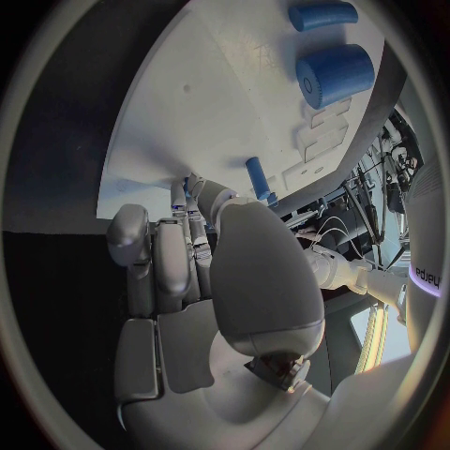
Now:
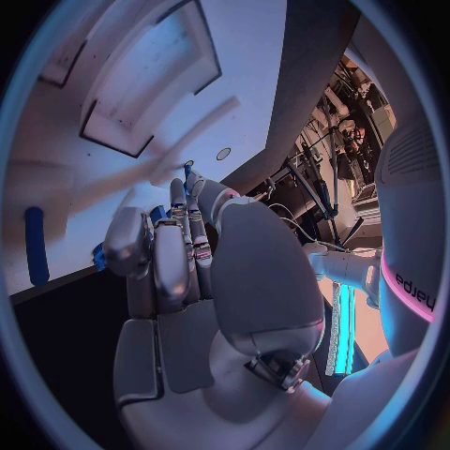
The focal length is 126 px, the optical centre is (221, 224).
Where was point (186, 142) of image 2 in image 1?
[310, 160]
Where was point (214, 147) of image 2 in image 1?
[317, 165]
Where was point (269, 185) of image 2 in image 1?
[321, 204]
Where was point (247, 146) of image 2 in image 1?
[328, 168]
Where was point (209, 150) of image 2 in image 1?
[315, 166]
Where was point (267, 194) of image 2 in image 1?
[318, 213]
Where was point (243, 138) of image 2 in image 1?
[328, 163]
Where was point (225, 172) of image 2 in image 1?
[310, 182]
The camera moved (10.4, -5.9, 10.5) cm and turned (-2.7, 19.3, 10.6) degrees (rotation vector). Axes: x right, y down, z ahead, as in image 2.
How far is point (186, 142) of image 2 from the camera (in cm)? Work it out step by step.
Same point in image 1: (310, 160)
Lens distortion: too large to triangulate
Depth by eye ≈ 10.6 cm
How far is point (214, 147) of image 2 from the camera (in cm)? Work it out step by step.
Same point in image 1: (317, 165)
Lens distortion: too large to triangulate
Depth by eye ≈ 13.6 cm
